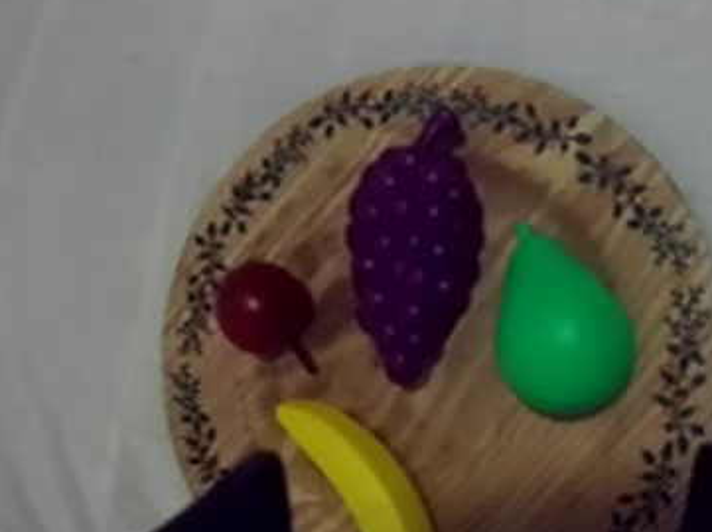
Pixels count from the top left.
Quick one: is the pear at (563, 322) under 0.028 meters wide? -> No.
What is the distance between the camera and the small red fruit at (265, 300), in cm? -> About 39.9 centimeters.
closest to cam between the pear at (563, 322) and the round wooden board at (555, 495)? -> The pear.
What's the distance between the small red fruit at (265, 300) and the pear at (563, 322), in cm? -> About 16.4 centimeters.
